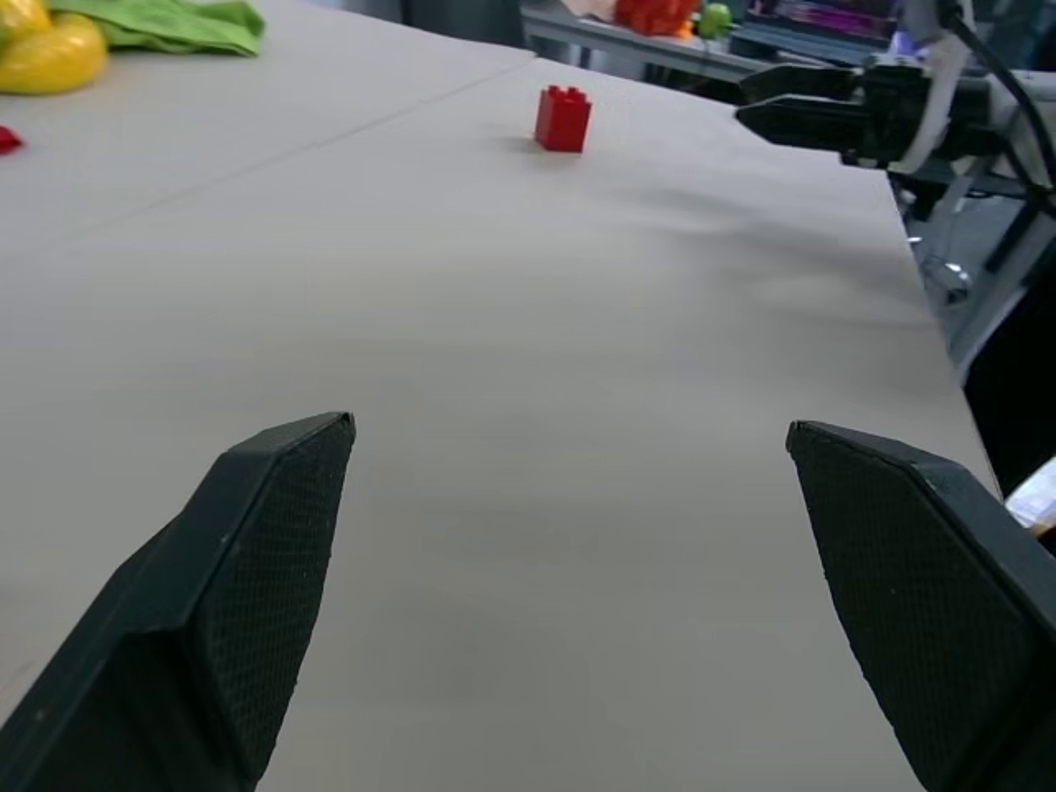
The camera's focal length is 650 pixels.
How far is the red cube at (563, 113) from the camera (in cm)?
45.4
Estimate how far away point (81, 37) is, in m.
0.43
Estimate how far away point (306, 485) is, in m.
0.08
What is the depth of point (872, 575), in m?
0.08
